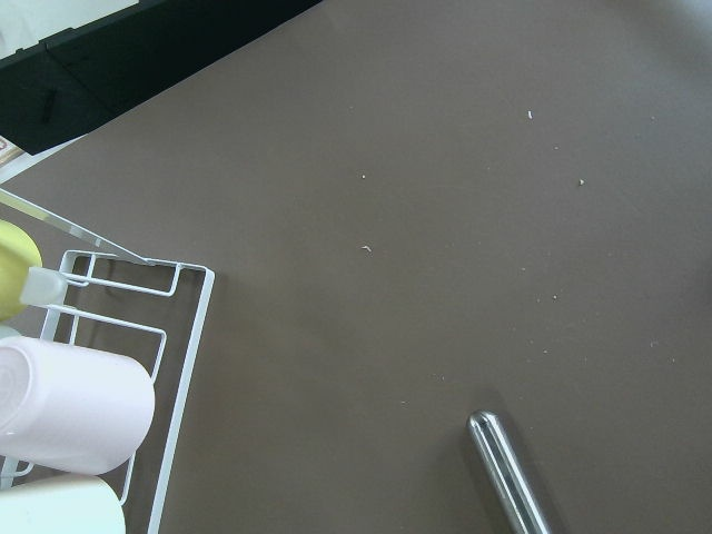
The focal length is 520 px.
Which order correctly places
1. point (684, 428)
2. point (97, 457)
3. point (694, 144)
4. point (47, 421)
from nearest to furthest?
point (47, 421) → point (97, 457) → point (684, 428) → point (694, 144)

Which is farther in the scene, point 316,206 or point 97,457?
point 316,206

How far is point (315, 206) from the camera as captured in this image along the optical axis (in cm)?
43.4

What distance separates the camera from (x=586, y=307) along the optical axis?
38.4 cm

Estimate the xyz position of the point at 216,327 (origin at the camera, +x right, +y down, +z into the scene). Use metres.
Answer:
(-0.113, 0.047, 0.419)

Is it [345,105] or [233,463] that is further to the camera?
[345,105]

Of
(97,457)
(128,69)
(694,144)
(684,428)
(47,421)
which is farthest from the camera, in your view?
(128,69)

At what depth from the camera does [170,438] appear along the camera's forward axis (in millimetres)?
394

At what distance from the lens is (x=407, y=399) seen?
38.4cm

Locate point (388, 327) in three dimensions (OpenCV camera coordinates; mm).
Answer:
(25, 45, 400)

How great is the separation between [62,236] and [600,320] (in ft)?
1.483

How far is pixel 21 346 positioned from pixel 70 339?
177 mm

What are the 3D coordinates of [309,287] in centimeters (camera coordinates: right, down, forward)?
(-3.8, 1.4, 41.7)

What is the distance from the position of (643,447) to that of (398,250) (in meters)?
0.222

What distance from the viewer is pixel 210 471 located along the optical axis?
39.0cm

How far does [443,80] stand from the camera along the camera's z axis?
44.8cm

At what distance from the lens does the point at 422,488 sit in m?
0.368

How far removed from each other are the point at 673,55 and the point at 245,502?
0.492 m

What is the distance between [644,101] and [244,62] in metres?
0.348

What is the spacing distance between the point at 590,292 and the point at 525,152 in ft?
0.402

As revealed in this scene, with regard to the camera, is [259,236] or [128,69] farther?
[128,69]

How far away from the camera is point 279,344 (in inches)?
16.06

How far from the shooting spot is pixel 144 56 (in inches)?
19.31
